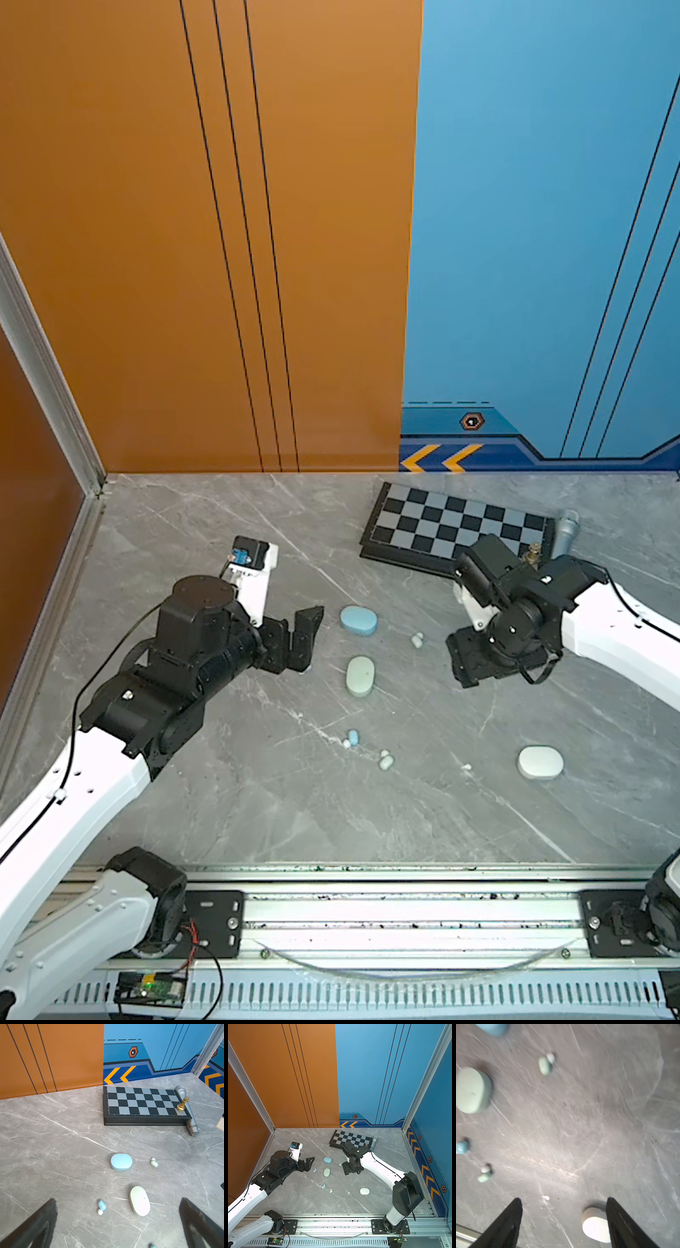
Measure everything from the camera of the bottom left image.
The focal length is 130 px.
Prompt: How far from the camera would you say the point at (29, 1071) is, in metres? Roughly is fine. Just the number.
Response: 0.45

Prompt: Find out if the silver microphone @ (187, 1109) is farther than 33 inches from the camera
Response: No.

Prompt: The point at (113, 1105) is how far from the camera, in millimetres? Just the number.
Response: 440

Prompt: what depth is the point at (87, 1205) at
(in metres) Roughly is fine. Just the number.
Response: 0.30

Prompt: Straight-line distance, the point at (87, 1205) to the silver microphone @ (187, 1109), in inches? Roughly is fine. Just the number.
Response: 18

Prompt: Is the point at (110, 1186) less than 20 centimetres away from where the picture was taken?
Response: No.

